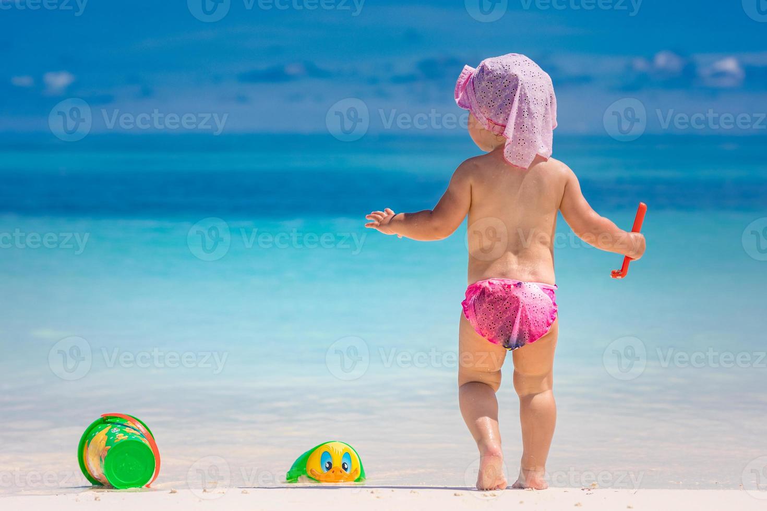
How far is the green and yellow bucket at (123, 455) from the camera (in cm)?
498.0
